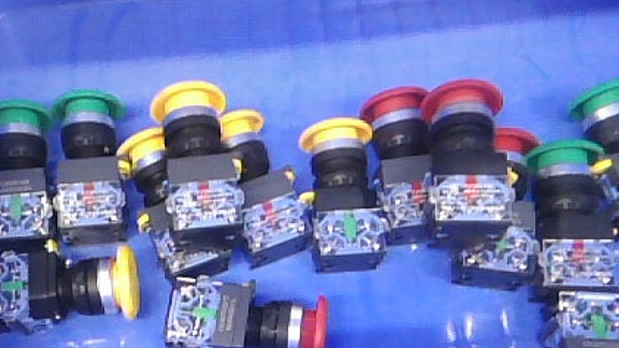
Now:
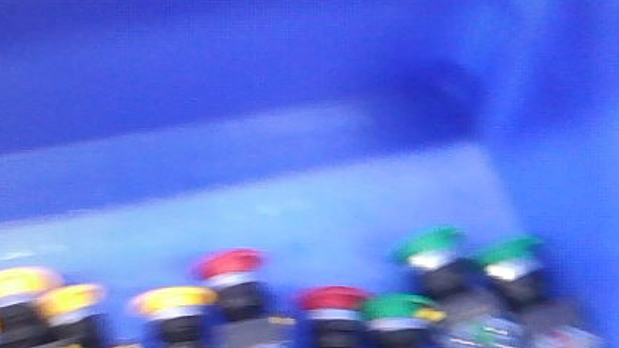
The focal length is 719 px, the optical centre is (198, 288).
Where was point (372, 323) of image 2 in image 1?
[538, 169]
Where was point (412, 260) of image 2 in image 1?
[586, 108]
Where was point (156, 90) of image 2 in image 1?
out of view
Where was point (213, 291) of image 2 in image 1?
[373, 127]
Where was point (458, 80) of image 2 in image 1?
out of view
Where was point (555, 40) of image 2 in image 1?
out of view
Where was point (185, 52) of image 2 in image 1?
out of view
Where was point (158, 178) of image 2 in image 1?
[325, 21]
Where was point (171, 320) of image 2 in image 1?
[332, 150]
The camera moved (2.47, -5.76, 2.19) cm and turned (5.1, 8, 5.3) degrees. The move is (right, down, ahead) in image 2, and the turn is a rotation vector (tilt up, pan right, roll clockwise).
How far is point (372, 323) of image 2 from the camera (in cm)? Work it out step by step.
In image 1: (538, 169)
Lens distortion: small
Without the rotation = (538, 169) rotated by (-5.1, -8, -5.3) degrees = (410, 214)
Disparity in y = 214 - 323 = -109 px
Pixels from centre = 214 - 288 = -74 px
Depth = (focal length * move down - pixels from centre * move ahead) / disparity = (719 * (-5.76) - (-74) * 2.19) / (-109) = (-4141.44 - (-162.06)) / (-109) = -3979.38 / (-109) = 36.5 cm
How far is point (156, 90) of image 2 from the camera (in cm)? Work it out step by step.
In image 1: out of view, so can't triangulate
Depth: about 39.6 cm
